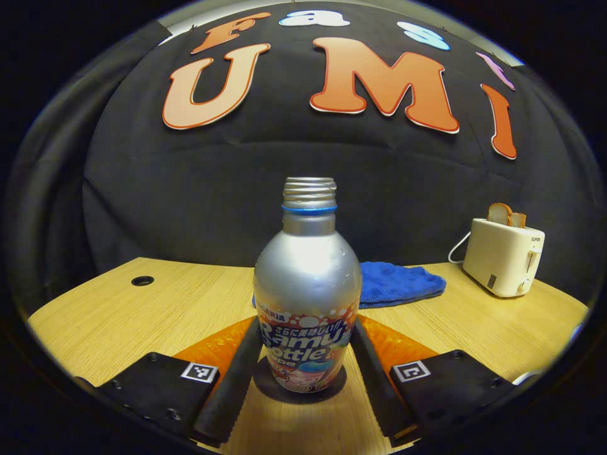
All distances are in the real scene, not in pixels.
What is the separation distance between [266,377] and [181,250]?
0.430 metres

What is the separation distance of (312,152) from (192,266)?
40.7 cm

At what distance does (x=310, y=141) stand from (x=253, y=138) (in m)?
0.119

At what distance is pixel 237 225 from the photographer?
426 mm

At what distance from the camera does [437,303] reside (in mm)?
276

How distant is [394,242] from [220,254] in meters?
0.411

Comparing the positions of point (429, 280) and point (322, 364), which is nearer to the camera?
point (322, 364)

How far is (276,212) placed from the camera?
16.40 inches

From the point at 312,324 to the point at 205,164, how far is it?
1.409ft

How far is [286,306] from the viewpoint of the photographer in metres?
0.088

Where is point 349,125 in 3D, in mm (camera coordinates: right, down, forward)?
(96, -238, 359)

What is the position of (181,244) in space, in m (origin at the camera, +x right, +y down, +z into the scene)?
(-0.308, 0.047, 0.442)

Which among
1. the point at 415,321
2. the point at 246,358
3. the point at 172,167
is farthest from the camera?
the point at 172,167

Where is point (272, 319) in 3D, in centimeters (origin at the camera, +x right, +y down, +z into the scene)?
(-1.6, 5.5, 9.5)

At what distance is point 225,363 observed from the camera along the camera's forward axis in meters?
0.074

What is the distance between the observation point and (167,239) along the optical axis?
439 mm

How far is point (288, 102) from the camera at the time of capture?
0.352 m

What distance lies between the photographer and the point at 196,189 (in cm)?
40.4

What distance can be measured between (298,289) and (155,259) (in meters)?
0.561

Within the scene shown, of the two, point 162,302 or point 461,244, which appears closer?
point 162,302

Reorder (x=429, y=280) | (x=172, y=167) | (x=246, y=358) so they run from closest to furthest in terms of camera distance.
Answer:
(x=246, y=358)
(x=429, y=280)
(x=172, y=167)

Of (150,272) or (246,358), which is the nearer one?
(246,358)

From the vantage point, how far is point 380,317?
25.5cm
